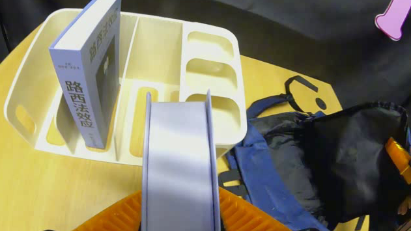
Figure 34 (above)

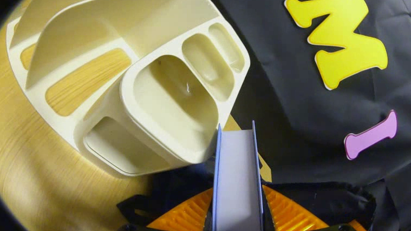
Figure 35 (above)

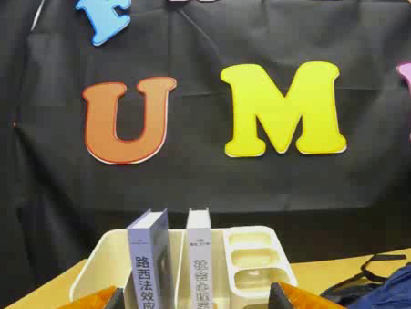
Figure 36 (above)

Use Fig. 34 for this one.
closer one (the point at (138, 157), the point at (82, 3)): point at (138, 157)
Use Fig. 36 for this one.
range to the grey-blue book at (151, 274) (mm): 351
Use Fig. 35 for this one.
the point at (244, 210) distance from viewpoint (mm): 102
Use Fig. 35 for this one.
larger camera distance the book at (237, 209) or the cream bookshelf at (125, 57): cream bookshelf
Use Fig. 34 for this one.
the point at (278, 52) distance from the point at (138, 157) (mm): 547
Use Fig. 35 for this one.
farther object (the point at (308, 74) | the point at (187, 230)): point at (308, 74)
